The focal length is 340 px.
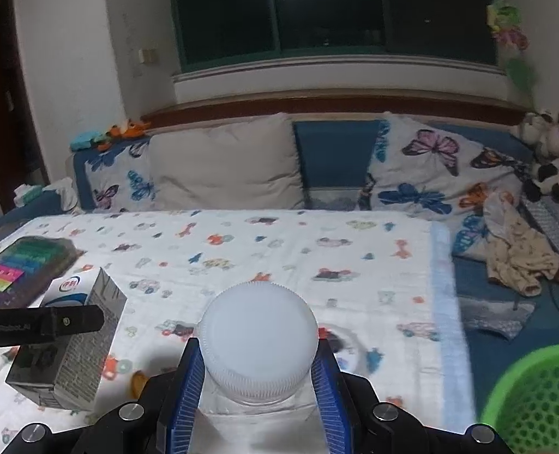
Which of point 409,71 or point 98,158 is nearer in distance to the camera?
point 98,158

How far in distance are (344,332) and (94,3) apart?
76.05 inches

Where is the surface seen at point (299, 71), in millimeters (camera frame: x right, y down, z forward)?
(125, -913, 1825)

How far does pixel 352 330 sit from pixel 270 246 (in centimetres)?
21.7

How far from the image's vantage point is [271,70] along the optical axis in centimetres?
186.0

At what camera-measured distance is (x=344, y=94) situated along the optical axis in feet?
5.060

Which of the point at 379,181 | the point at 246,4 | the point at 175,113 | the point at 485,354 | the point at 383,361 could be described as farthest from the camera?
the point at 246,4

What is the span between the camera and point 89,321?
19.2cm

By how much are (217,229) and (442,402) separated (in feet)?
1.496

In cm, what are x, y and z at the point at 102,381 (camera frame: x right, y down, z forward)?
(-18.9, 16.2, 29.6)

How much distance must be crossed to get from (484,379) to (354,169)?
88.7 cm

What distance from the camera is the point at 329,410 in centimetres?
8.3

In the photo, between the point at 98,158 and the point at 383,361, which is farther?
the point at 98,158

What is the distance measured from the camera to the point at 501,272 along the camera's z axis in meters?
0.830

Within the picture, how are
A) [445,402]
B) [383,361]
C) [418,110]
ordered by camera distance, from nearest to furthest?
[445,402], [383,361], [418,110]

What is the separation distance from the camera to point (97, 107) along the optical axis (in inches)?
61.72

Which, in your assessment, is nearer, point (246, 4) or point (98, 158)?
point (98, 158)

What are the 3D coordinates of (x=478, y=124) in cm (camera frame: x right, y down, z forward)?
(88.0, -47.4, 126.0)

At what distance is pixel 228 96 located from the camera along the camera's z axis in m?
1.932

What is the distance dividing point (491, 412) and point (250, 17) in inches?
88.80

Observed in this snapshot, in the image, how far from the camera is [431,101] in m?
1.371

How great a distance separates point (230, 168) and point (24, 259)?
841 mm

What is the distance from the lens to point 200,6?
1873mm
